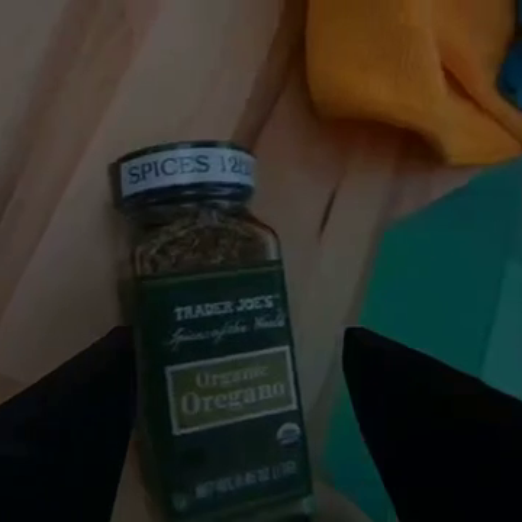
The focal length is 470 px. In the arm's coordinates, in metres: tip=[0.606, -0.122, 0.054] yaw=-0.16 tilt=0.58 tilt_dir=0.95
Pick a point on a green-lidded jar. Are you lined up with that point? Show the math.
Green-lidded jar: at (219, 425)
Where the gripper would land: (237, 343)
Gap right in the image ≈ -0.005 m
Gap up in the image ≈ -0.019 m
Image right, in the arm's axes = (cos(yaw), sin(yaw)) = (cos(-0.16), sin(-0.16)) = (0.987, -0.159)
Image up, in the arm's axes = (-sin(yaw), cos(yaw)) = (0.159, 0.987)
Move = gap right × image right + gap up × image up = -0.005 × (0.987, -0.159) + (-0.019) × (0.159, 0.987) = (-0.008, -0.018) m
Goal = tip + move = (0.606, -0.122) + (-0.008, -0.018) = (0.598, -0.140) m
Distance to move = √((-0.008)² + (-0.018)²) = 0.01970 m
Lined up (within 0.02 m)? 0.01970 < 0.02, so yes
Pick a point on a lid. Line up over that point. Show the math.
Lid: at (200, 168)
Where the gripper would land: (237, 343)
Gap right in the image ≈ -0.008 m
Gap up in the image ≈ 0.045 m
Image right, in the arm's axes = (cos(yaw), sin(yaw)) = (cos(-0.16), sin(-0.16)) = (0.987, -0.159)
Image up, in the arm's axes = (-sin(yaw), cos(yaw)) = (0.159, 0.987)
Move = gap right × image right + gap up × image up = -0.008 × (0.987, -0.159) + 0.045 × (0.159, 0.987) = (-0.001, 0.046) m
Goal = tip + move = (0.606, -0.122) + (-0.001, 0.046) = (0.605, -0.076) m
Distance to move = √((-0.001)² + 0.046²) = 0.046 m
Lined up already (within 0.02 m)? 0.046 ≥ 0.02, so no
